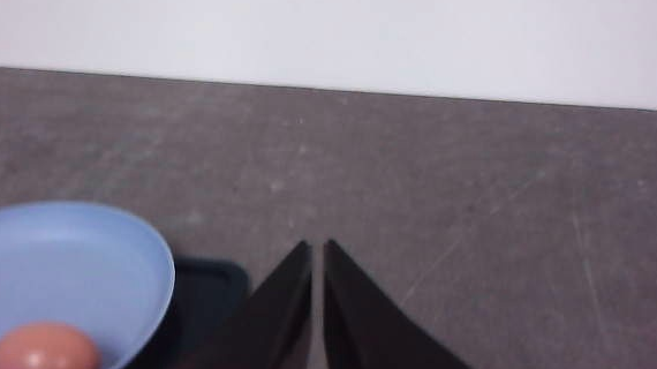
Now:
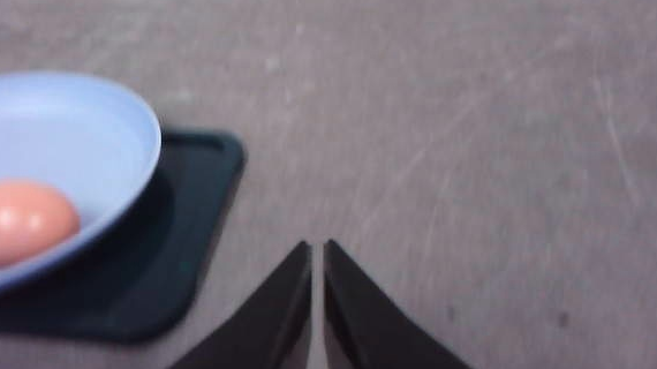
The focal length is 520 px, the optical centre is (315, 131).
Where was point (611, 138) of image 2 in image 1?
[587, 280]
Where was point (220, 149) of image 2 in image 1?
[227, 278]
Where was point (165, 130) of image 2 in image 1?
[177, 260]
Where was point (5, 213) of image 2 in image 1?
[34, 357]
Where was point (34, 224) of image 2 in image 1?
[60, 366]
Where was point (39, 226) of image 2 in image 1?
[66, 368]
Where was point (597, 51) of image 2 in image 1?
[576, 184]
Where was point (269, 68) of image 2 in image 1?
[274, 191]
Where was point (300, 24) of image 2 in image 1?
[303, 145]
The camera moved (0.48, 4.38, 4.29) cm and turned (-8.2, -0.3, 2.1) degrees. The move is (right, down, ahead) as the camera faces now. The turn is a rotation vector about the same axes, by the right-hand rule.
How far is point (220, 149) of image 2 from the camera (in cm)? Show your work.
Same point in image 1: (227, 278)
Lens distortion: small
Corrected for the turn = (227, 278) rotated by (8.2, 0.3, -2.1) degrees = (236, 203)
Parallax in y = 203 - 149 = 54 px
Pixels from centre = 203 - 131 = 72 px
Depth = (focal length * move down - pixels from centre * move ahead) / parallax = (520 * 4.38 - 72 * 4.29) / 54 = (2277.6 - 308.88) / 54 = 1968.72 / 54 = 36.5 cm
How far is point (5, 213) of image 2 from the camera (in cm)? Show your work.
Same point in image 1: (34, 357)
Lens distortion: small
Corrected for the turn = (34, 357) rotated by (8.2, 0.3, -2.1) degrees = (58, 282)
Parallax in y = 282 - 213 = 69 px
Pixels from centre = 282 - 131 = 151 px
Depth = (focal length * move down - pixels from centre * move ahead) / parallax = (520 * 4.38 - 151 * 4.29) / 69 = (2277.6 - 647.79) / 69 = 1629.81 / 69 = 23.6 cm
